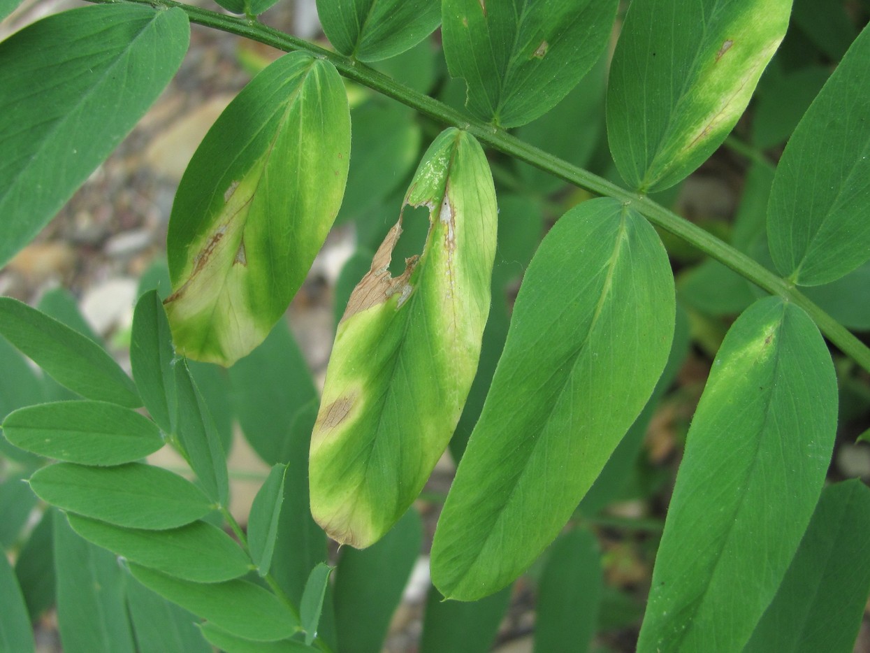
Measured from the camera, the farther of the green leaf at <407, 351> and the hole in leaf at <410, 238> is the hole in leaf.
